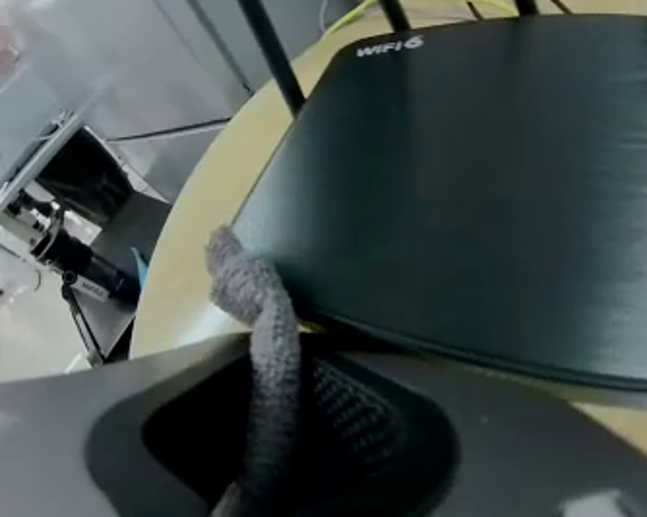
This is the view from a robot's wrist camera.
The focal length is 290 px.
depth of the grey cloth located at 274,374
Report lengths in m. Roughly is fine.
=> 0.09 m
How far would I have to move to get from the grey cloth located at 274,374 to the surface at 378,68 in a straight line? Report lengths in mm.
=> 150 mm
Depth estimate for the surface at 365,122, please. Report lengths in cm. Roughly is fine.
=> 12 cm
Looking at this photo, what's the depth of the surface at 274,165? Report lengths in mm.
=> 126 mm
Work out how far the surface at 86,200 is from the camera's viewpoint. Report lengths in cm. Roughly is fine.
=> 98 cm
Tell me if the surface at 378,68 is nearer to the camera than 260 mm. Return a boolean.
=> True
